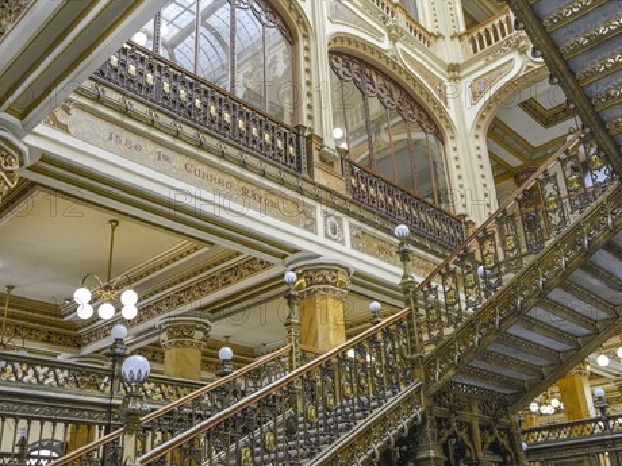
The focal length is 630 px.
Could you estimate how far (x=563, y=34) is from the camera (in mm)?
3677

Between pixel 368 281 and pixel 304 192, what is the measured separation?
1859 millimetres

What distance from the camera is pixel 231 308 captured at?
36.2ft

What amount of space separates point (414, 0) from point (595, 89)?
11.3 m

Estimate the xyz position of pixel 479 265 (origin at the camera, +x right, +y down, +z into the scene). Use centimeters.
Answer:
(145, 28, 547)

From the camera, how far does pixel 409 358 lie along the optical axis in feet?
18.1

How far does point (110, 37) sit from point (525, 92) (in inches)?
416

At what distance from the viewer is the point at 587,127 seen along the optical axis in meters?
4.05

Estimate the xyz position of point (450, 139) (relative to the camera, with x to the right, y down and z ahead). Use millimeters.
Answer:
(2782, -1855, 12629)

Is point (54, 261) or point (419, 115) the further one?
point (419, 115)

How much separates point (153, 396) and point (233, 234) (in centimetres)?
232

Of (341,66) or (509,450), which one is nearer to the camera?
(509,450)

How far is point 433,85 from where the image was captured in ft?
41.7

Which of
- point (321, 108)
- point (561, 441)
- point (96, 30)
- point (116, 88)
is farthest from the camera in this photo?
point (321, 108)

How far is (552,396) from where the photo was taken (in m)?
16.9

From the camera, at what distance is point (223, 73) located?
36.6ft

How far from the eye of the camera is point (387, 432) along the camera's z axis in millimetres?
4937

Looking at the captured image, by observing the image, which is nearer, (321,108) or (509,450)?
(509,450)

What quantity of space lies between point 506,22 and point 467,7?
302 centimetres

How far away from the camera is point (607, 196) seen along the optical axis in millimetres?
4619

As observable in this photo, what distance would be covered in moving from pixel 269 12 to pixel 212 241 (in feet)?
13.1

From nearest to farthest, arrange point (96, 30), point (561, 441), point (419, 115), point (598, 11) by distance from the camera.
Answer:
point (598, 11) → point (96, 30) → point (561, 441) → point (419, 115)

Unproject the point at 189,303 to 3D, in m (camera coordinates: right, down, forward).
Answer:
(-2.01, 1.17, 10.45)
